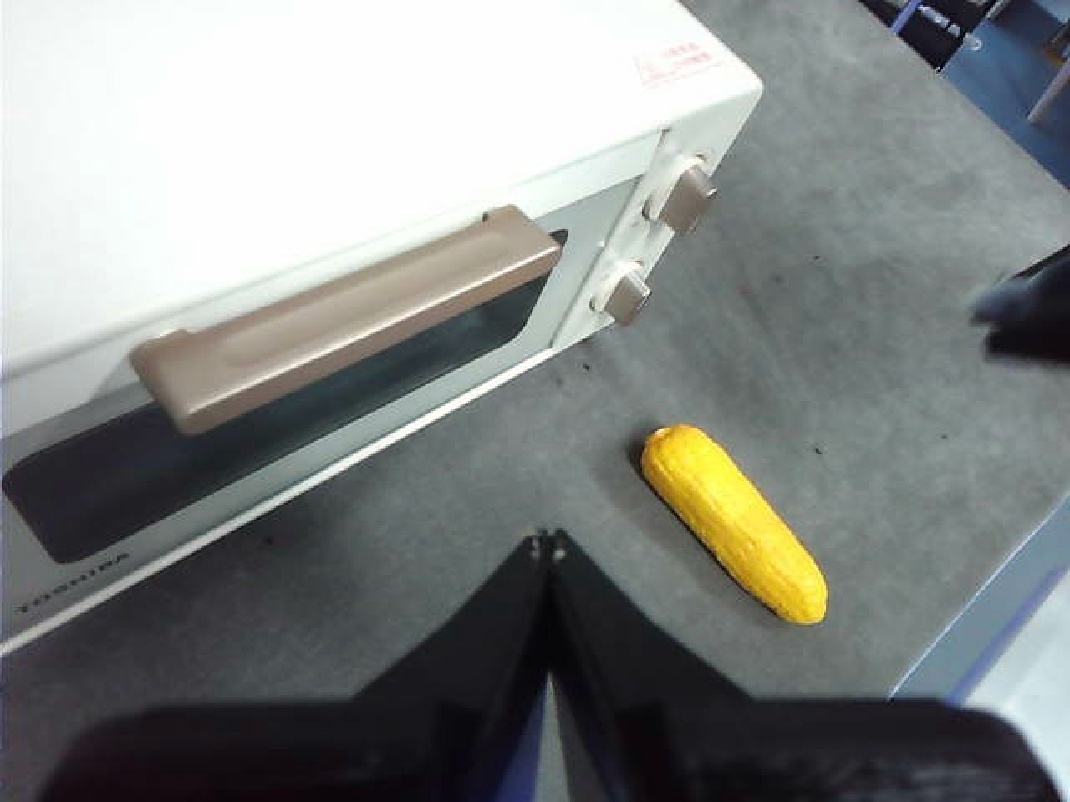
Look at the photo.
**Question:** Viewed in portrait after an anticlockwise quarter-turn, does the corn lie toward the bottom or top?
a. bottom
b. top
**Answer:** b

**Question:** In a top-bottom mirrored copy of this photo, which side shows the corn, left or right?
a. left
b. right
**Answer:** b

